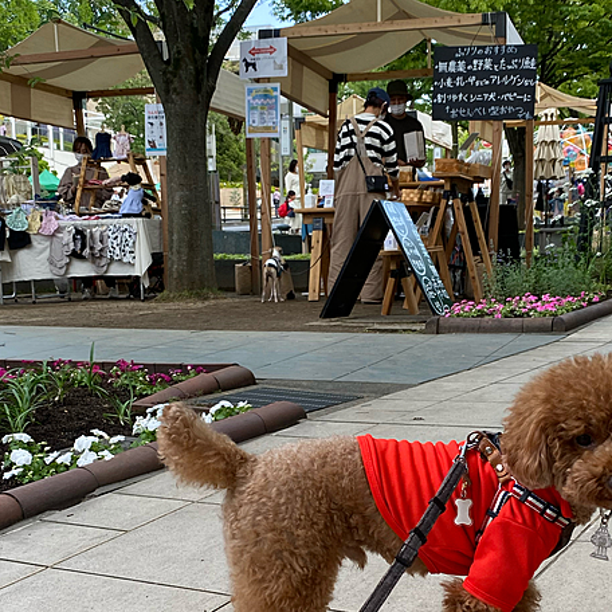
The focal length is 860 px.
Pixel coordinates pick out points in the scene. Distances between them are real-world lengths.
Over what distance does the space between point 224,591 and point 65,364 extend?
141 inches

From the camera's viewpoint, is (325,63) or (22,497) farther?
(325,63)

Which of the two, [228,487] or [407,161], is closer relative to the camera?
[228,487]

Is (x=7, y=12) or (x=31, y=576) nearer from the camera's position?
(x=31, y=576)

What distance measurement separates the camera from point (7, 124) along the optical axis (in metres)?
21.4

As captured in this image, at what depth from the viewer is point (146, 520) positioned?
386cm

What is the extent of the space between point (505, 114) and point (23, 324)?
6373 millimetres

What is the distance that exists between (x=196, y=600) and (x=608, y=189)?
1248 cm

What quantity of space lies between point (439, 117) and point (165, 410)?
8654 millimetres

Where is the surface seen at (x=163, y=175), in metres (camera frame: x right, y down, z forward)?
(-2.19, -2.01, 13.27)

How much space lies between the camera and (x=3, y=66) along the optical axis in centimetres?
497

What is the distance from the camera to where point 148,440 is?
4.89 m

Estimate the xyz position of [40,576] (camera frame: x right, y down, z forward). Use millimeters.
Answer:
(-1001, 1023, 3318)

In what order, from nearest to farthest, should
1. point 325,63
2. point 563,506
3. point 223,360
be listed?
point 563,506, point 223,360, point 325,63

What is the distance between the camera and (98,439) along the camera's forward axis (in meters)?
4.89

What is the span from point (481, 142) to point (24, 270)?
778cm

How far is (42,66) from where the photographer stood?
605 inches

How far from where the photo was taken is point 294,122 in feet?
76.2

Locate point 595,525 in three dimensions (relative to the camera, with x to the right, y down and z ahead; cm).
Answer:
(116, 88, 342)

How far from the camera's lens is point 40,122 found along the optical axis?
1652cm

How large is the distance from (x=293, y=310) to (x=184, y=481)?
360 inches

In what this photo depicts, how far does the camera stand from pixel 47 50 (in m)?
15.1

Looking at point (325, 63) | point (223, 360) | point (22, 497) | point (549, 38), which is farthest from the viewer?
point (549, 38)
